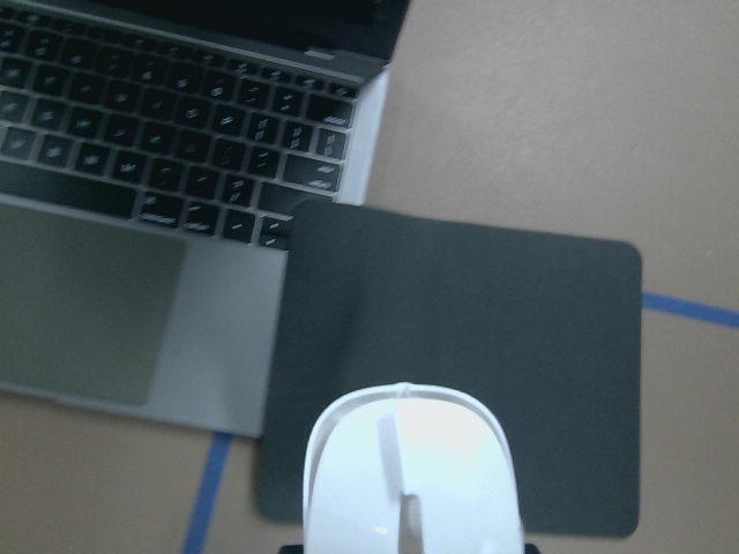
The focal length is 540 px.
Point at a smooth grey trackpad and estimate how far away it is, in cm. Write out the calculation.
Location: (86, 285)
Opposite edges: (59, 393), (93, 223)
Size in pixels = sqrt((93 - 59)^2 + (393 - 223)^2) = 173 px
Physical size: about 8.7 cm
Depth = focal length * physical size / size in pixels = 540 * 8.7 / 173 = 27.2 cm
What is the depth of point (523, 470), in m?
0.290
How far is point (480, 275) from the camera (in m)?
0.305
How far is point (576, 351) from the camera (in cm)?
30.5
